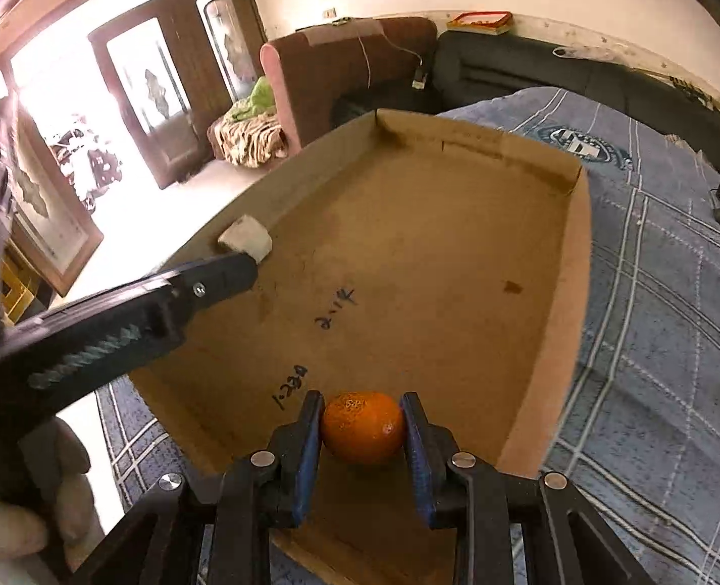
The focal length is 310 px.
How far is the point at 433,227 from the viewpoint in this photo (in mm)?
204

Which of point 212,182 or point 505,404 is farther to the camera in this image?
point 212,182

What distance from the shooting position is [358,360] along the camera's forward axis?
148mm

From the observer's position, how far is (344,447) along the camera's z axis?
0.311ft

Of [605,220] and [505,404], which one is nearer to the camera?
[505,404]

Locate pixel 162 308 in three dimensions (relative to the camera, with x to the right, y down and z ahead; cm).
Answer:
(-4.9, 0.3, 6.6)

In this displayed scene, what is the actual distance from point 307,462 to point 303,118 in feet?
4.854

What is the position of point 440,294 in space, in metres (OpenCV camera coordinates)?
(0.044, 0.001, 0.166)

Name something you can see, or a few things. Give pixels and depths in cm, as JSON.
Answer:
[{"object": "orange mandarin", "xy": [362, 427], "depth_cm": 9.5}]

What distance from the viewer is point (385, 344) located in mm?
151

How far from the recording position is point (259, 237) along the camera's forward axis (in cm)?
18.3

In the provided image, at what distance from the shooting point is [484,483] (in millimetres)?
61

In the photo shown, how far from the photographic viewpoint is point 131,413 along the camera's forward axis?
0.135 metres

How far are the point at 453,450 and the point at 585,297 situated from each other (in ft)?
0.302

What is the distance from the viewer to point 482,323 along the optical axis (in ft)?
0.491

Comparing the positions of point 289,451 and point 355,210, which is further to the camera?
point 355,210

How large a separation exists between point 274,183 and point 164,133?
3056 mm

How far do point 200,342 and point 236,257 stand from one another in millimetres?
64
